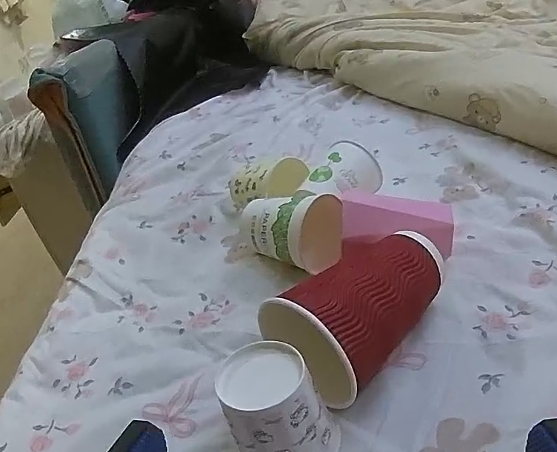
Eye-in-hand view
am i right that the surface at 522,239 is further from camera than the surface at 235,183 no
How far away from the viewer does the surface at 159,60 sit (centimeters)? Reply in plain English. The depth is 85.9 cm.
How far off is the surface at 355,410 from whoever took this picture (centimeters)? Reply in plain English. 28.3 cm from the camera.
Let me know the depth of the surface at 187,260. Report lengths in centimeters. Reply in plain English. It's 47.3 cm away.
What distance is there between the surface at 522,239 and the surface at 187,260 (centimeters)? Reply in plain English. Straight line: 33.4 cm.
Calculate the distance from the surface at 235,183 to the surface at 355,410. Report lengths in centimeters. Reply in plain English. It's about 29.7 cm.
